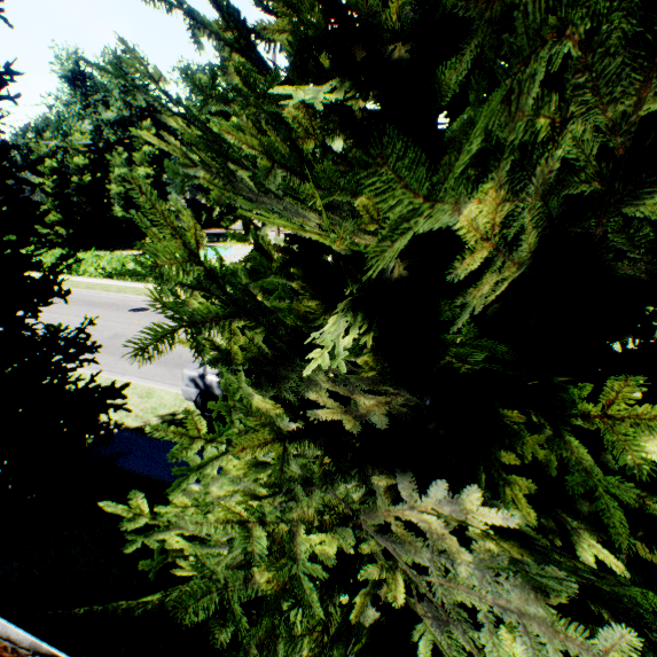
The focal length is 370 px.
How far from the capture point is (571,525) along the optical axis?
1939 millimetres

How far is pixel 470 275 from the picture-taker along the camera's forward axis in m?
1.80

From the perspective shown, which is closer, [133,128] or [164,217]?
[164,217]

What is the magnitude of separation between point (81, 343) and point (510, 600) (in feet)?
24.9

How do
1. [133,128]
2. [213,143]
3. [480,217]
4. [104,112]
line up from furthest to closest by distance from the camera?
[104,112] → [133,128] → [213,143] → [480,217]

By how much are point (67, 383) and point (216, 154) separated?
6614mm

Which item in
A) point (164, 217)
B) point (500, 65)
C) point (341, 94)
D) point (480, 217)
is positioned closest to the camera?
point (500, 65)

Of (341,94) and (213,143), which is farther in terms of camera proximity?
(213,143)

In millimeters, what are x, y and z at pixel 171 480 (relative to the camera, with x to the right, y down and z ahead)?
(-2617, 2541, 5917)

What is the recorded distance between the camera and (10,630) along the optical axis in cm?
146

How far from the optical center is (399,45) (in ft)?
4.28

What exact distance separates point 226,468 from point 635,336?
2588 mm

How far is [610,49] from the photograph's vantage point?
29.4 inches

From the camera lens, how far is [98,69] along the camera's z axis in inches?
52.5

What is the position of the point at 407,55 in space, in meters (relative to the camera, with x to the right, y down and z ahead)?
(0.26, -0.92, 1.28)

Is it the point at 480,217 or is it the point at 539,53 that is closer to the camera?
the point at 539,53

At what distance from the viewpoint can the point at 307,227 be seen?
1402 millimetres

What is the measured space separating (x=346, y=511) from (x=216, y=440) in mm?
1023

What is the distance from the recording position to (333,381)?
1.73m

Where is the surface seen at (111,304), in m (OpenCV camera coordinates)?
(-12.01, -1.28, 19.88)

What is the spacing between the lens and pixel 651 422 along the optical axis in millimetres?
1038

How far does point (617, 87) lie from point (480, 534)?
1.45 m

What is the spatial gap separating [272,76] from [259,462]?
2.27m
